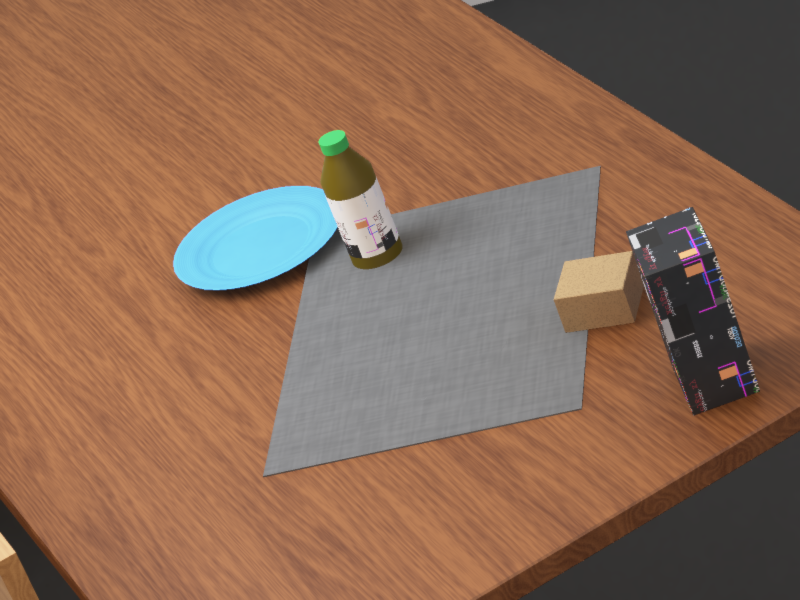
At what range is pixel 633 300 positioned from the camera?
318.8 centimetres

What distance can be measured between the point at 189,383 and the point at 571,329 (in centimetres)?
43.4

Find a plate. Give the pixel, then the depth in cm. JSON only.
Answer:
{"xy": [255, 238], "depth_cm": 356.7}

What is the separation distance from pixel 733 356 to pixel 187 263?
793 mm

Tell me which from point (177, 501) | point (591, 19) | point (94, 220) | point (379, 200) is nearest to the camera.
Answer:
point (177, 501)

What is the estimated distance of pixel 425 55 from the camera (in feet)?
12.516

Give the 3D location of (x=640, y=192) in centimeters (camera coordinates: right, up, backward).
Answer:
(25.7, 11.5, -339.0)

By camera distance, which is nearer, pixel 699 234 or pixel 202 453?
pixel 699 234

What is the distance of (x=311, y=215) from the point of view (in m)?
3.561

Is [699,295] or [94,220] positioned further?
[94,220]

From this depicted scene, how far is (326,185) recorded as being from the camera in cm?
339.3

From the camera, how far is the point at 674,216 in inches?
118.27

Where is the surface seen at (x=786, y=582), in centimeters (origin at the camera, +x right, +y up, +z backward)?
(52.0, -38.0, -426.1)

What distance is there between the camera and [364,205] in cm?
339.6

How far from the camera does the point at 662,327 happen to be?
2.979 meters

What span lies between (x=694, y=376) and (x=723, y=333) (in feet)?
0.170

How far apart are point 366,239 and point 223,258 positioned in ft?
0.699

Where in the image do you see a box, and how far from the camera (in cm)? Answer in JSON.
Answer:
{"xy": [599, 292], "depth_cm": 316.9}

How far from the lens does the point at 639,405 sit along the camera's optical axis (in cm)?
306.3
